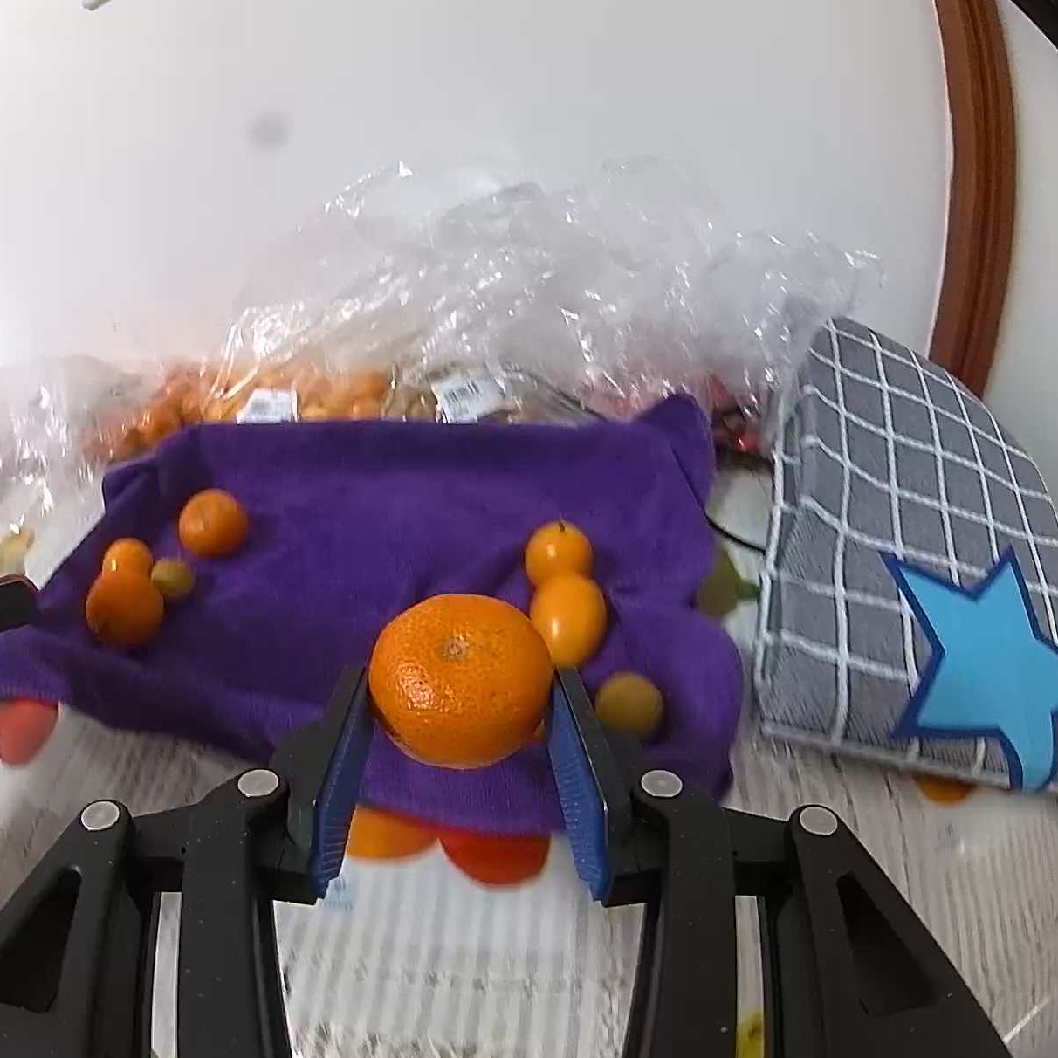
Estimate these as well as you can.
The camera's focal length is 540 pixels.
**Question:** Compared to 7.5 cm, is the mandarin wider? Answer yes or no.
**Answer:** No

**Question:** distance from camera to the mandarin in cm? Digits only.
**Answer:** 10.4

